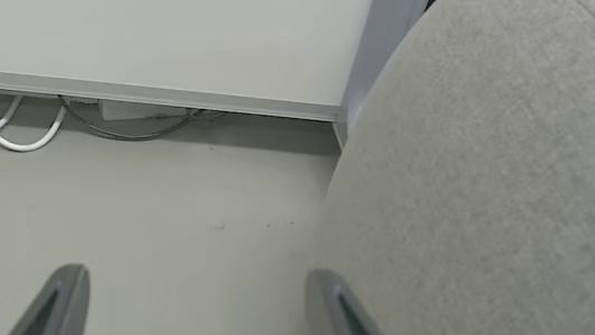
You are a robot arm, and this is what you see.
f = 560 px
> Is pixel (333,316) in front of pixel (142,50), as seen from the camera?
Yes
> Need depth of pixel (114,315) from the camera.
17.7 in
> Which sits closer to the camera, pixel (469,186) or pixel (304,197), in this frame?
Pixel (469,186)
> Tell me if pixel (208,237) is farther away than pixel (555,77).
Yes
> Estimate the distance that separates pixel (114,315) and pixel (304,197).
10.4 in
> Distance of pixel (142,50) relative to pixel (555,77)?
18.0 in
